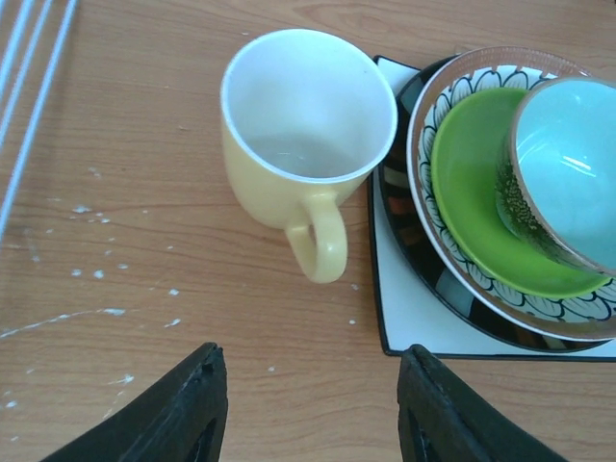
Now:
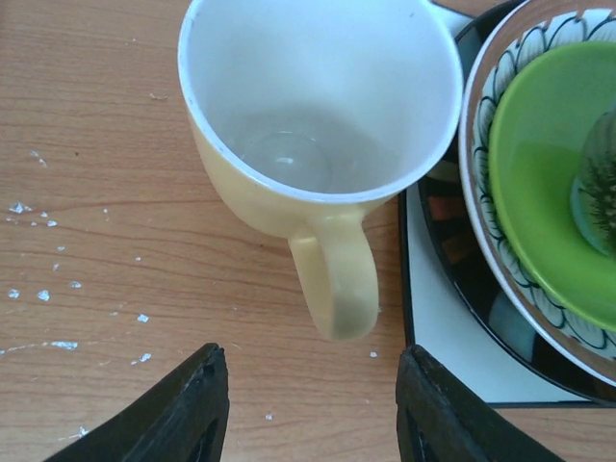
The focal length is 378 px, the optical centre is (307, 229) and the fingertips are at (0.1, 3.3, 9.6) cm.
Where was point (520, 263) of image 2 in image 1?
[458, 245]
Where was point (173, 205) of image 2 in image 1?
[196, 207]
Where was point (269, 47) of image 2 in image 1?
[272, 91]
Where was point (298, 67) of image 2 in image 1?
[292, 105]
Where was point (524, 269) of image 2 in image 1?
[461, 250]
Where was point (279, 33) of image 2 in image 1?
[279, 82]
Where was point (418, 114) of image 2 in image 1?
[372, 134]
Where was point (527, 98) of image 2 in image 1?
[459, 126]
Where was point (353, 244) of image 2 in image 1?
[331, 213]
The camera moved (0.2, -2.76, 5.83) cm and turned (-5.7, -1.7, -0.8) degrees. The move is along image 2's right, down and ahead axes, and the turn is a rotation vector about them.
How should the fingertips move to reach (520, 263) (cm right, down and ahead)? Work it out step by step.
Same point in image 1: (458, 245)
Lens distortion: small
Without the rotation = (458, 245) rotated by (5.7, 1.7, 0.8) degrees = (471, 210)
Parallax in y = 210 − 263 = -53 px
Pixels from centre = 210 − 229 = -19 px
Depth = (focal length × move down − pixels from centre × move ahead) / parallax = (378 × (-2.76) − (-19) × 5.83) / (-53) = (-1043.28 − (-110.77)) / (-53) = -932.51 / (-53) = 17.6 cm
Right of the camera = (x − centre x) × depth / focal length = (520 − 307) × 17.6 / 378 = 9.9 cm
Down from the camera = (y − centre y) × depth / focal length = (263 − 229) × 17.6 / 378 = 1.6 cm
From the fingertips = (right, down, depth) − fingertips = (9.9, 1.6, 17.6) − (0.1, 3.3, 9.6) = (9.8, -1.7, 8.0) cm
Between the fingers? no
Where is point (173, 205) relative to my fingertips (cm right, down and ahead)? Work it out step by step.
Same point in image 1: (196, 207)
Lens distortion: small
Without the rotation = (196, 207) rotated by (5.7, 1.7, 0.8) degrees = (208, 168)
Parallax in y = 168 − 205 = -37 px
Pixels from centre = 168 − 229 = -61 px
Depth = (focal length × move down − pixels from centre × move ahead) / parallax = (378 × (-2.76) − (-61) × 5.83) / (-37) = (-1043.28 − (-355.63)) / (-37) = -687.65 / (-37) = 18.6 cm
Right of the camera = (x − centre x) × depth / focal length = (173 − 307) × 18.6 / 378 = -6.6 cm
Down from the camera = (y − centre y) × depth / focal length = (205 − 229) × 18.6 / 378 = -1.2 cm
From the fingertips = (right, down, depth) − fingertips = (-6.6, -1.2, 18.6) − (0.1, 3.3, 9.6) = (-6.7, -4.5, 9.0) cm
Between the fingers? no
